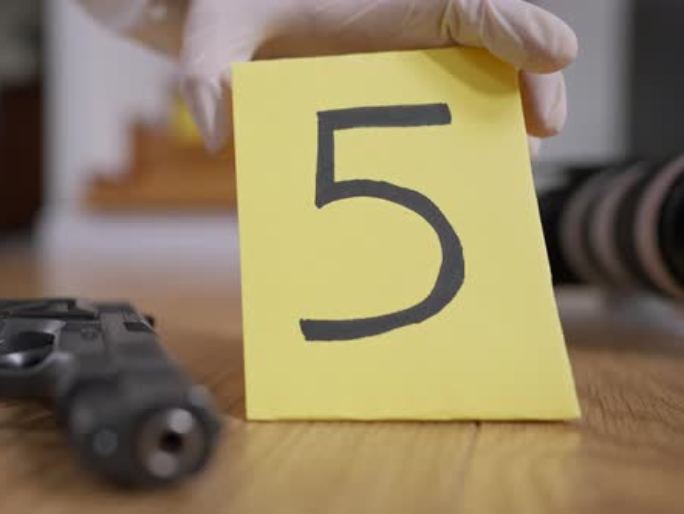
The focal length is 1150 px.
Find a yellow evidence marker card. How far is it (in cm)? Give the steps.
Location: (392, 243)
Endpoints: (333, 58), (451, 417)
Apparent size = sqrt((451 - 333)^2 + (417 - 58)^2) = 378 px
Physical size ≈ 16.5 cm
Depth = focal length * physical size / apparent size = 1150 * 16.5 / 378 = 50.2 cm
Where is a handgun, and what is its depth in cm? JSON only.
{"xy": [44, 364], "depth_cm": 44.4}
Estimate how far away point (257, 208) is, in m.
0.508
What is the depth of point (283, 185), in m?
0.509
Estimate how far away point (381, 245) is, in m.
0.502
